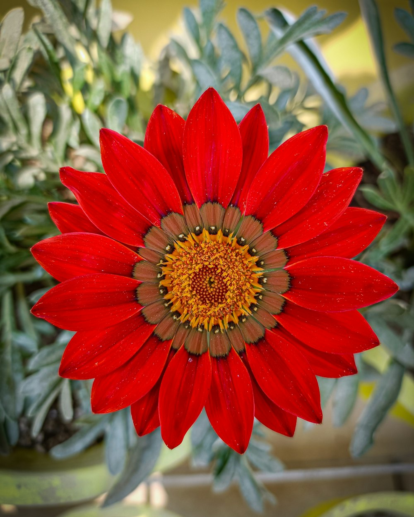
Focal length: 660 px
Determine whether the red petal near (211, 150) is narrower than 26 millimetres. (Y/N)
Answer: Y
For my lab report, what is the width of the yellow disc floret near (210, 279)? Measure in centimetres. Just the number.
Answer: 2.3
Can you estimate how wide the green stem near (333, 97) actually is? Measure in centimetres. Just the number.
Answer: 0.5
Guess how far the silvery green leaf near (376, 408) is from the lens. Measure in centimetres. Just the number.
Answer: 18.8
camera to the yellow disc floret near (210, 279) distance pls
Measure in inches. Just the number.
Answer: 6.2
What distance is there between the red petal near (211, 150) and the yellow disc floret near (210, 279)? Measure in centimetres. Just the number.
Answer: 3.4
